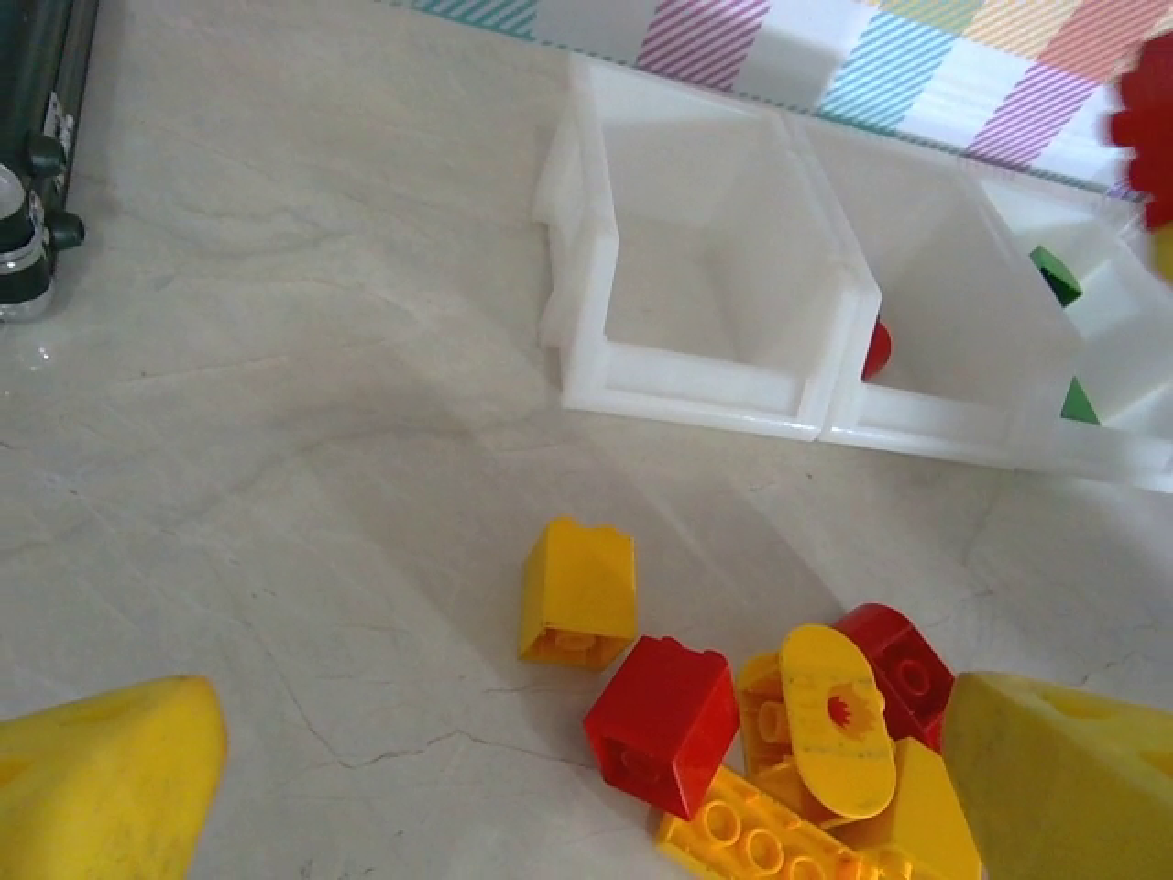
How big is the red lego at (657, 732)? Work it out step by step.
Real size ≈ 4.9 cm
Edge pixels: (627, 792), (697, 653)
Apparent size = √((697 - 627)² + (792 - 653)²) = 156 px
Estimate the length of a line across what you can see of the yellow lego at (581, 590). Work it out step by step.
Real size ≈ 4.7 cm
Edge pixels: (575, 666), (586, 529)
Apparent size = √((586 - 575)² + (666 - 529)²) = 137 px
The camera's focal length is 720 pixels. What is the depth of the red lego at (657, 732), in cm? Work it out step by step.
Depth = focal length · real size / apparent size = 720 · 4.9 / 156 = 22.6 cm
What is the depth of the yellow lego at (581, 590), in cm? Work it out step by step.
Depth = focal length · real size / apparent size = 720 · 4.7 / 137 = 24.7 cm
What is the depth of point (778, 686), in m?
0.251
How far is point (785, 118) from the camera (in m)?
0.383
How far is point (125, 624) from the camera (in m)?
0.214
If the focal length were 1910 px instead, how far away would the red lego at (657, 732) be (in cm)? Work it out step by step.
Depth = focal length · real size / apparent size = 1910 · 4.9 / 156 = 60.0 cm
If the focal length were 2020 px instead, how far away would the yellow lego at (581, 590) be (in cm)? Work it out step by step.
Depth = focal length · real size / apparent size = 2020 · 4.7 / 137 = 69.3 cm
